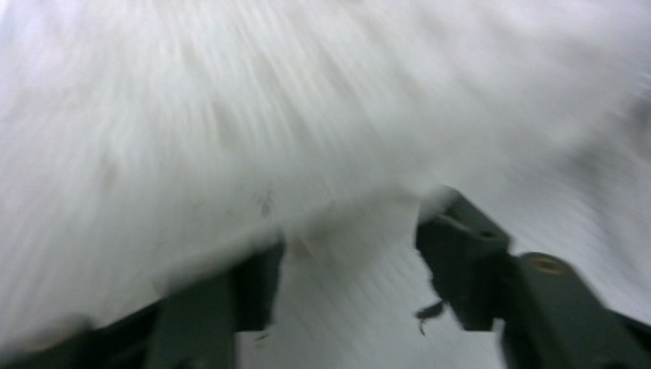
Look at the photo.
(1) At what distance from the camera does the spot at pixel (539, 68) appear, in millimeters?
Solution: approx. 197 millimeters
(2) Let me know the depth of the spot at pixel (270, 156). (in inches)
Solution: approx. 6.2 inches
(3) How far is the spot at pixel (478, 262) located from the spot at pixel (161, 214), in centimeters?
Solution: approx. 11.4 centimeters
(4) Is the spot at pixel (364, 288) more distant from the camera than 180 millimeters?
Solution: no
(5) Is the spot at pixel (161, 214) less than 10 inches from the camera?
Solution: yes
